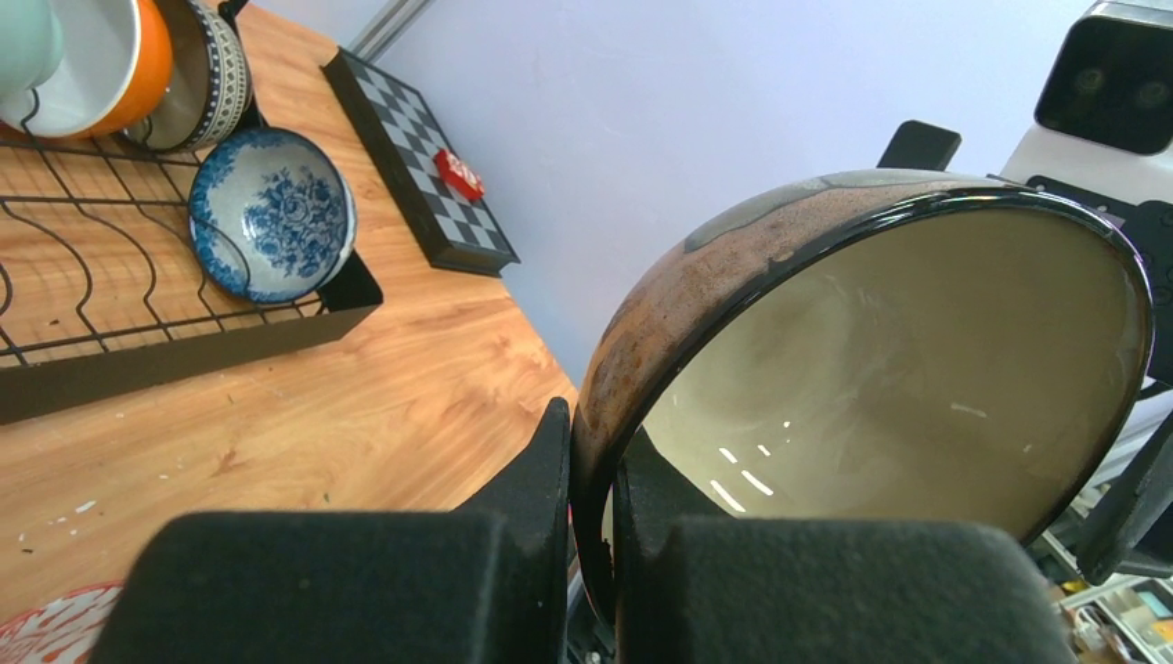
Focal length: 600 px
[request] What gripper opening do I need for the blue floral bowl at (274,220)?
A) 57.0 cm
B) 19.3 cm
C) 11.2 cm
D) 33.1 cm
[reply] C
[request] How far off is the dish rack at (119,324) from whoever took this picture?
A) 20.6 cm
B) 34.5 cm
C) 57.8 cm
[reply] B
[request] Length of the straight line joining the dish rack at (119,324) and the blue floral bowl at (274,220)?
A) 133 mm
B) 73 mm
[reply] A
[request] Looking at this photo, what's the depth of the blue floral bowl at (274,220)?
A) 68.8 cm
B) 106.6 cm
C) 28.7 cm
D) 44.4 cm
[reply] D
